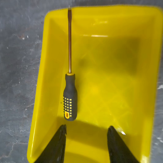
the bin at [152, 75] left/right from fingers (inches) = right by 3.4
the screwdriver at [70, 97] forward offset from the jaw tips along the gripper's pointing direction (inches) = 3.5
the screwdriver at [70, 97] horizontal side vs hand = left
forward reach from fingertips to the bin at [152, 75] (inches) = 2.1
